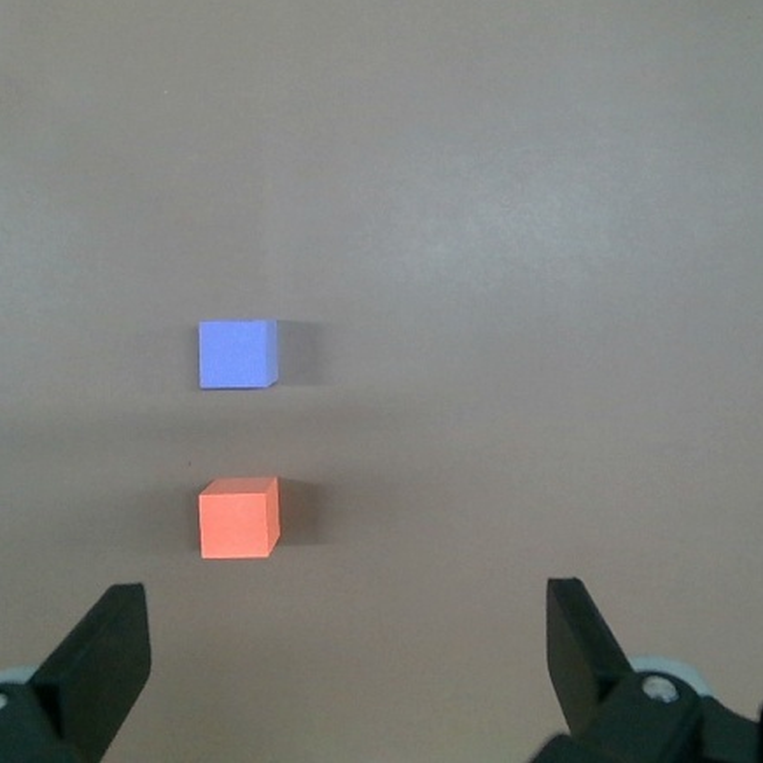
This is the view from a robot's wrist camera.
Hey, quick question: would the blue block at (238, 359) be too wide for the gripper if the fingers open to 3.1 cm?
yep
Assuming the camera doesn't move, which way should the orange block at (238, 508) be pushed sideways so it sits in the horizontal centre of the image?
right
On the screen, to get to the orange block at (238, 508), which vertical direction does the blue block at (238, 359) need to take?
down
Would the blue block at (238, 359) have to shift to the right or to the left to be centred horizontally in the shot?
right
